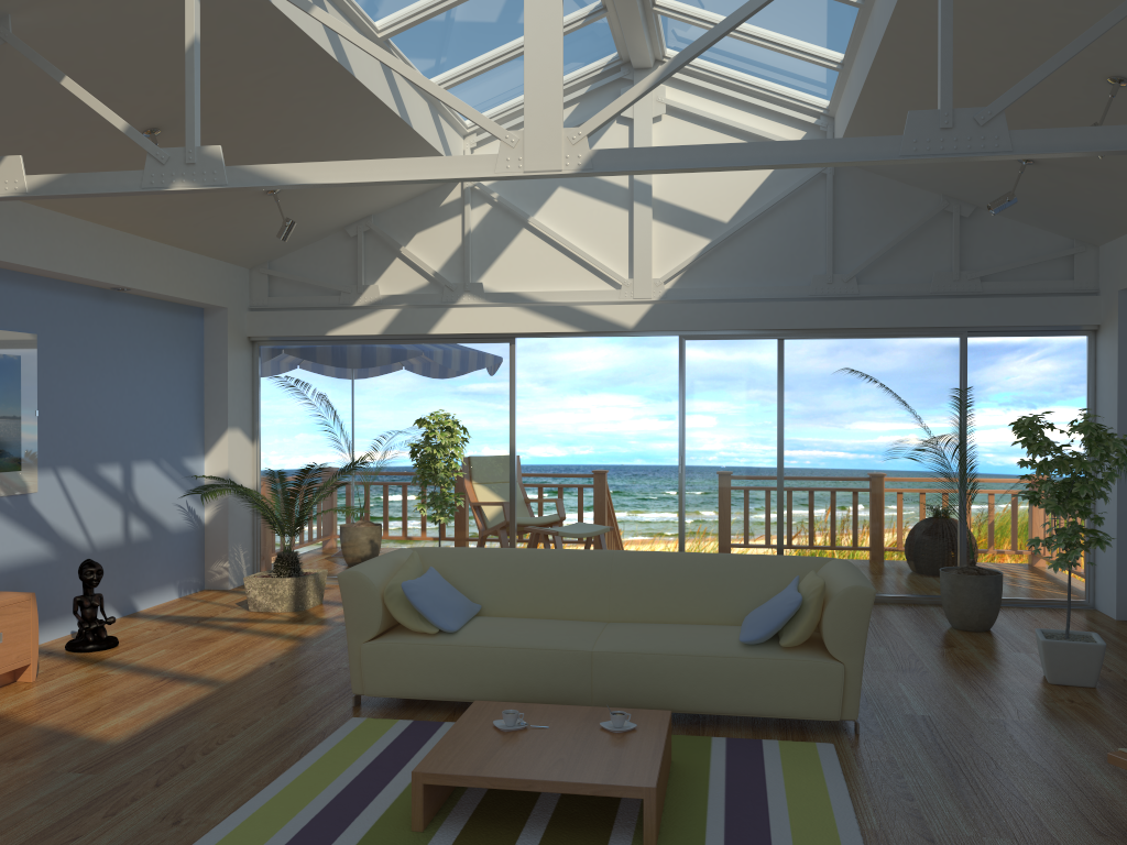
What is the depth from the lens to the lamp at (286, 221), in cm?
658.1
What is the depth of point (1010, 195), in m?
5.74
